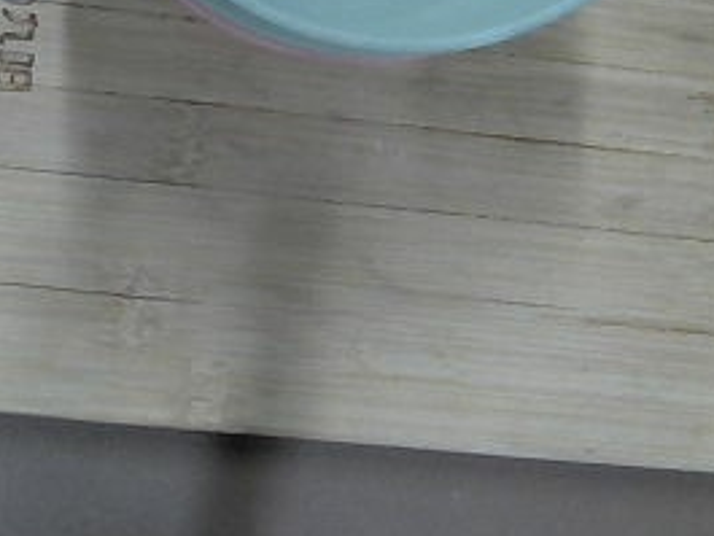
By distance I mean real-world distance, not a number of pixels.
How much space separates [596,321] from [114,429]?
135mm

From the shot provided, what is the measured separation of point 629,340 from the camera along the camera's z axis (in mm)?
358

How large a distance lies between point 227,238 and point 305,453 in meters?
0.064

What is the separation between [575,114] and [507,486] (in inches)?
4.12

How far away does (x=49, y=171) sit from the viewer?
32.3 centimetres

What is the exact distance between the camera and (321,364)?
13.44 inches

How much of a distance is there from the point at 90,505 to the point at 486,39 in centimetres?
17.4

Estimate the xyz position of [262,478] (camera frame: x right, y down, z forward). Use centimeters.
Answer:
(-2.6, 5.7, 34.8)

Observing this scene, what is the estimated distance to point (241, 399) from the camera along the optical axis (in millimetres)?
338

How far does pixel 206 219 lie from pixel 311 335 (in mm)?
42

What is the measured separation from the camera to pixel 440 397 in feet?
1.143

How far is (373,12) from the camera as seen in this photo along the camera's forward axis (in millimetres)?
262

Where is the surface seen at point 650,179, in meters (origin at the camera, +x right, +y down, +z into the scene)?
(0.081, -0.025, 0.356)

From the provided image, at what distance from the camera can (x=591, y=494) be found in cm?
36.5

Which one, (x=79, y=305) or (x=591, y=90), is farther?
(x=591, y=90)

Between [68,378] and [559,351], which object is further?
[559,351]

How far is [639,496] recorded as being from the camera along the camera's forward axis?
1.206 feet

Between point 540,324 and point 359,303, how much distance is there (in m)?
0.050

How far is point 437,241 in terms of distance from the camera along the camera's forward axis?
13.59 inches

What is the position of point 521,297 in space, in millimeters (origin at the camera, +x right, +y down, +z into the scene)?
(44, 8, 351)
